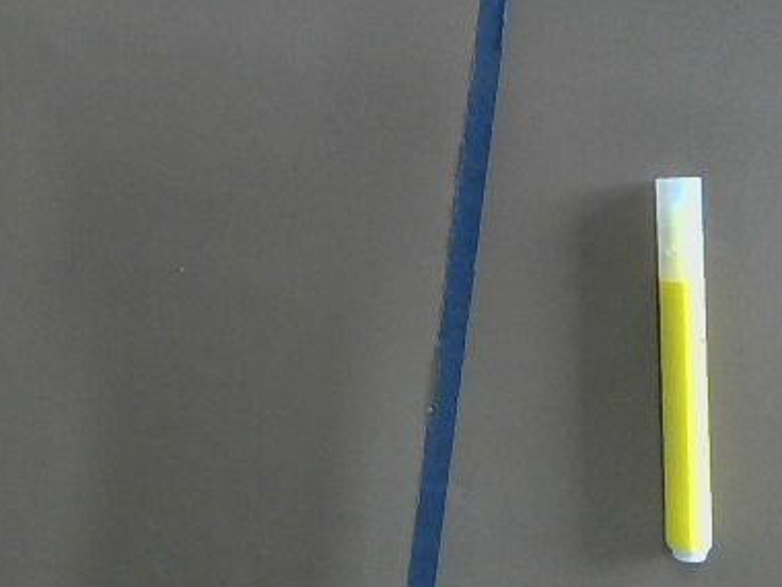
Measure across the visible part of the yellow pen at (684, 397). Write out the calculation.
True size ~ 13.4 cm
Opposite edges: (678, 177), (689, 560)
Apparent size = sqrt((689 - 678)**2 + (560 - 177)**2) = 383 px
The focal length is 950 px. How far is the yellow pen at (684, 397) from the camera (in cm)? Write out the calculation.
Depth = focal length * true size / apparent size = 950 * 13.4 / 383 = 33.2 cm
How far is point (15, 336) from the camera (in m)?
0.34
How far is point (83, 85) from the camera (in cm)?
34.4
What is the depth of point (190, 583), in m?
0.34
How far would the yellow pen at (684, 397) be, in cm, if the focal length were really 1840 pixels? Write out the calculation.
Depth = focal length * true size / apparent size = 1840 * 13.4 / 383 = 64.4 cm
